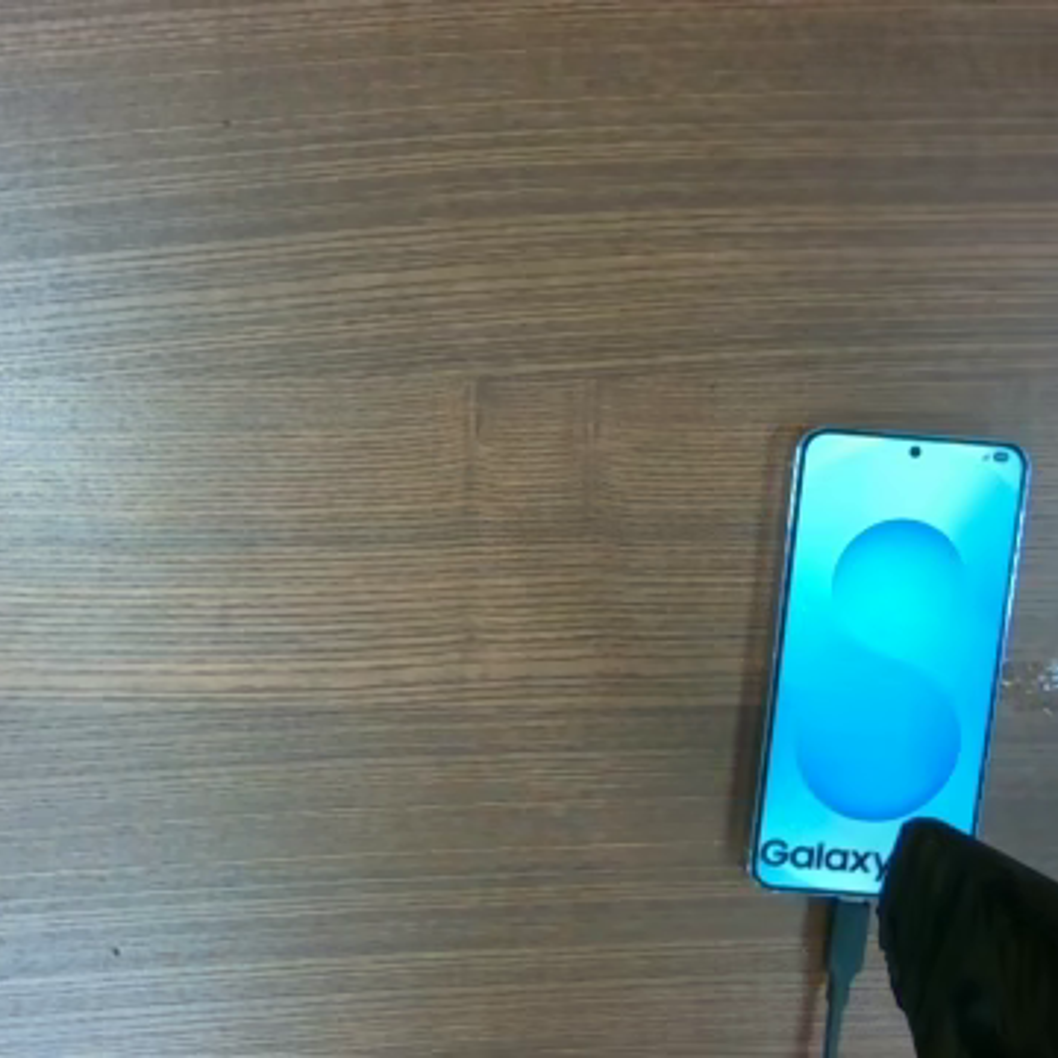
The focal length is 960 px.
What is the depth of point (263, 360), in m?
0.29
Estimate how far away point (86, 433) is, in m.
0.29
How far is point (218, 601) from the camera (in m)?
0.30
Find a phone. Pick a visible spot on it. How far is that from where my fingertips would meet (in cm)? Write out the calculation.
Where the fingertips would meet: at (424, 870), depth ≈ 9.5 cm
Phone: at (906, 501), depth ≈ 28.6 cm
Ahead = object depth - fingertip depth = 28.6 - 9.5 = 19.1 cm
Right of the fingertips ≈ 14.3 cm
Down from the fingertips ≈ -4.3 cm
Straight-line distance = √(ahead² + right² + down²) = √(19.1² + 14.3² + (-4.3)²) = 24.2 cm
